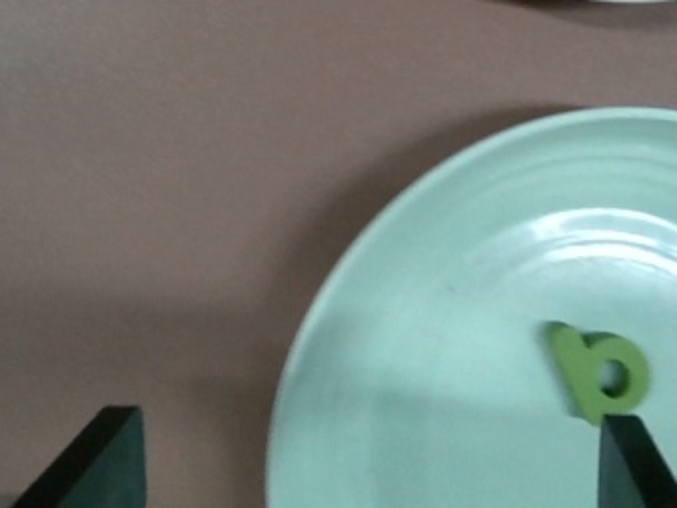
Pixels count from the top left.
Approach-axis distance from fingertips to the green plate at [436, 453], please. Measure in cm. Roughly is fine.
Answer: 6 centimeters
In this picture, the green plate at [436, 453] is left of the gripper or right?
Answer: right
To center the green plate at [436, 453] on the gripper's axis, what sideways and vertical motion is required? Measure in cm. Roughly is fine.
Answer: right by 1 centimeter / down by 3 centimeters
